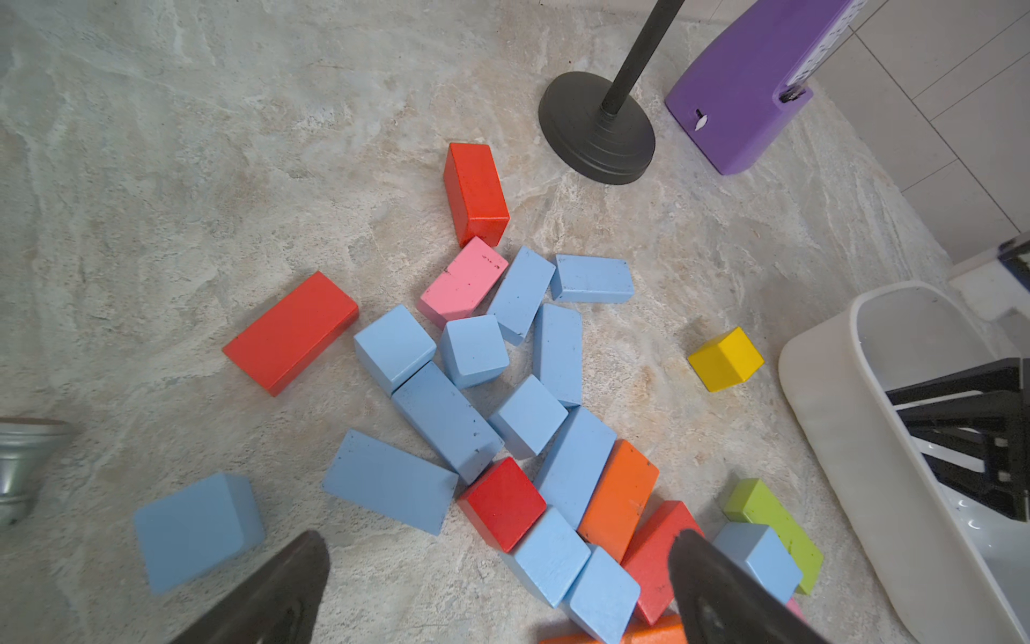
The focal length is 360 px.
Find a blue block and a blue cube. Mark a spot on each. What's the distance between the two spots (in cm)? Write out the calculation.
Blue block: pixel (198, 526), depth ≈ 13.2 cm
Blue cube: pixel (395, 347), depth ≈ 17.7 cm
Offset in the image plane ≈ 8.4 cm
Depth offset = 17.7 - 13.2 = 4.5 cm
Straight-line distance = √(offset in the image plane² + depth offset²) = √(8.4² + 4.5²) = 9.5 cm
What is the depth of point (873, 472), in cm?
23.2
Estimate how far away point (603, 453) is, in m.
0.20
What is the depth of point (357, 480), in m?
0.17
